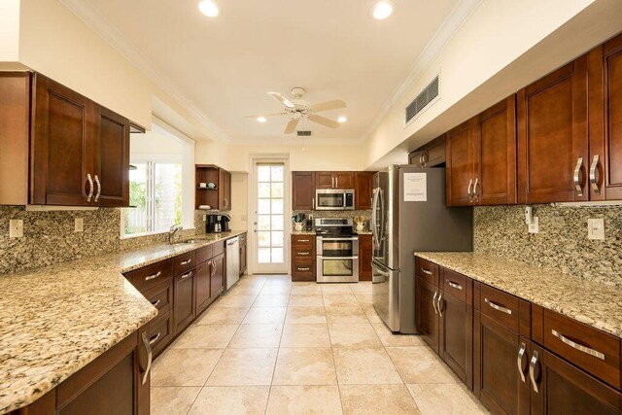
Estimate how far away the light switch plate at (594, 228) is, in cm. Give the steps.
Edge pixels: (595, 218), (595, 240)
Actual span ≈ 13.1 cm
Span in the image = 240 - 218 = 22 px
Focal length ≈ 270 px
Depth = focal length · actual span / span in the image = 270 · 13.1 / 22 = 160.8 cm
